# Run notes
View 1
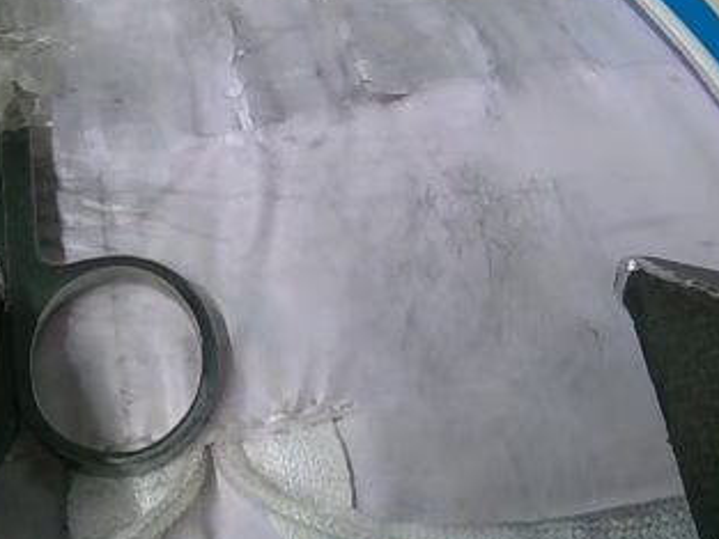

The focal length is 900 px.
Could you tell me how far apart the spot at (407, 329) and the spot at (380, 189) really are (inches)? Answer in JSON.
{"value_in": 0.8}

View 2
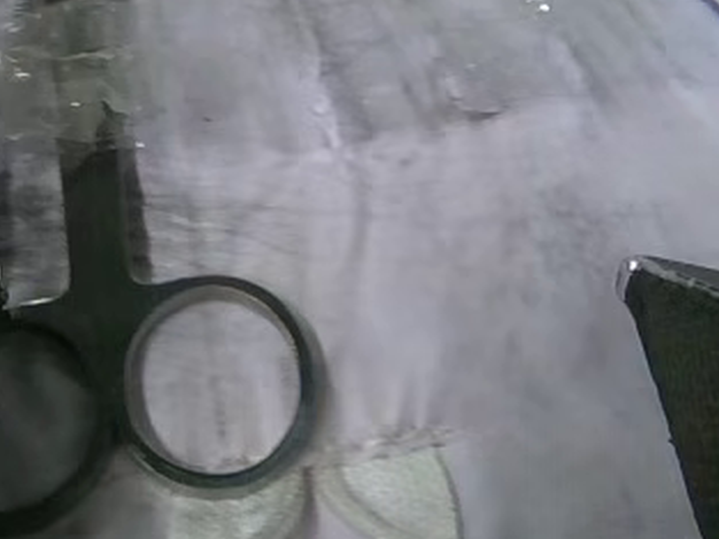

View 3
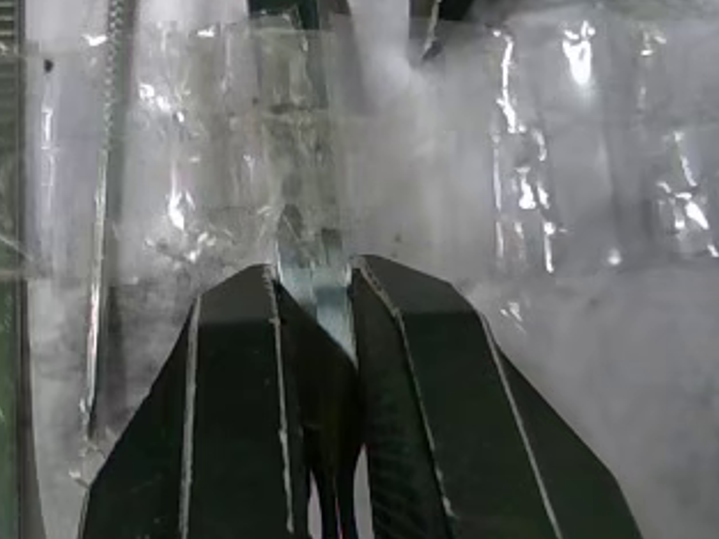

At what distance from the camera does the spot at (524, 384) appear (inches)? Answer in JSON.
{"value_in": 3.0}

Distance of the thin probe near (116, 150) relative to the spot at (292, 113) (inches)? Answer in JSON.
{"value_in": 0.9}

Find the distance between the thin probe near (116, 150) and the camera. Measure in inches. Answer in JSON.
{"value_in": 4.4}

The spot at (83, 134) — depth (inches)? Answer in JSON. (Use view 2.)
{"value_in": 4.5}

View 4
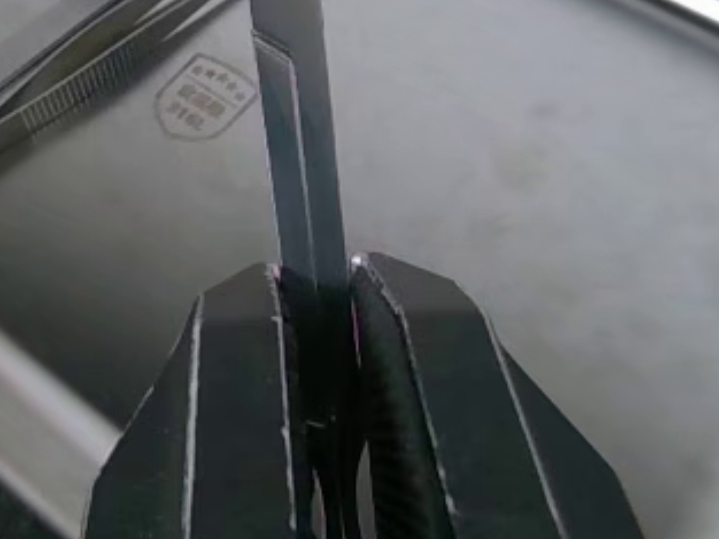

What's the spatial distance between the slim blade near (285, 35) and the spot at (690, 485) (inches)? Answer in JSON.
{"value_in": 4.5}

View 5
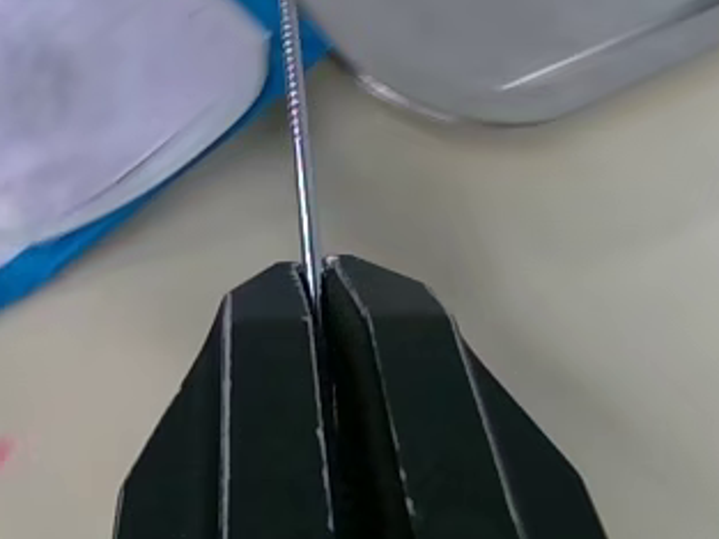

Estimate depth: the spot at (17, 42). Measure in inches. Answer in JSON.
{"value_in": 8.3}

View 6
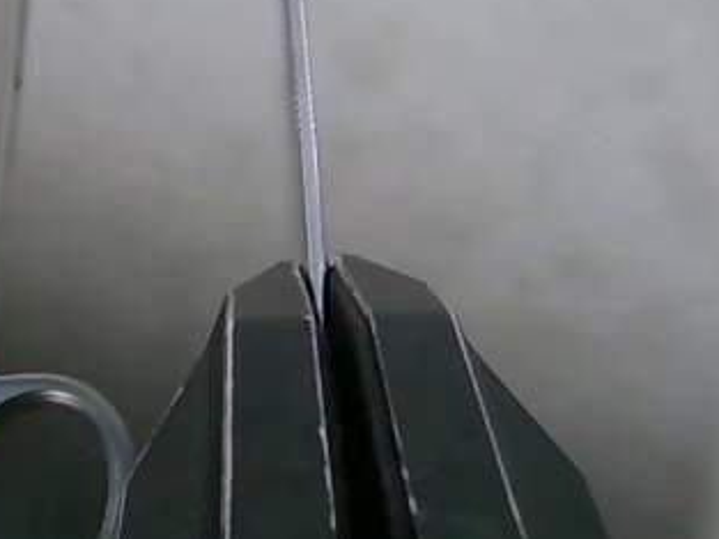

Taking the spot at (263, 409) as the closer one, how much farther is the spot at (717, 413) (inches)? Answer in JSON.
{"value_in": 1.4}

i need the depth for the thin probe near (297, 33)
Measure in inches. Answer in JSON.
{"value_in": 4.8}

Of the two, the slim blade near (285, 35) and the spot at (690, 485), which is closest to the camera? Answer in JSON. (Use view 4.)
{"value": "slim blade near (285, 35)"}

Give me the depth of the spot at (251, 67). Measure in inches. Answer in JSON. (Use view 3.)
{"value_in": 4.6}

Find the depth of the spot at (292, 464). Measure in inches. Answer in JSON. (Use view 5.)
{"value_in": 2.5}

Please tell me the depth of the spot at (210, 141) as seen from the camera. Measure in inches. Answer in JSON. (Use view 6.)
{"value_in": 4.5}

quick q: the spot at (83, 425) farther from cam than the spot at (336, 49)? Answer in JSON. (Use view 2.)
{"value": false}

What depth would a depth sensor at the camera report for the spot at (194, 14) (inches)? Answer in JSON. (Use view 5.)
{"value_in": 8.1}

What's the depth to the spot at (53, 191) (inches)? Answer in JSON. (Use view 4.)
{"value_in": 7.1}

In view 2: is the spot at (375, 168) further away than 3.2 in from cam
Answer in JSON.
{"value": true}

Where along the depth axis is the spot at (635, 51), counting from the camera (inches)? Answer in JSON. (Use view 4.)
{"value_in": 8.3}

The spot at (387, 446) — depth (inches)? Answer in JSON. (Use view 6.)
{"value_in": 2.8}

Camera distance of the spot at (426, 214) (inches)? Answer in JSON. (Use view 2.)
{"value_in": 4.5}

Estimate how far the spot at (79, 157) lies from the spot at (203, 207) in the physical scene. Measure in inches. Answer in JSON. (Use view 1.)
{"value_in": 0.7}

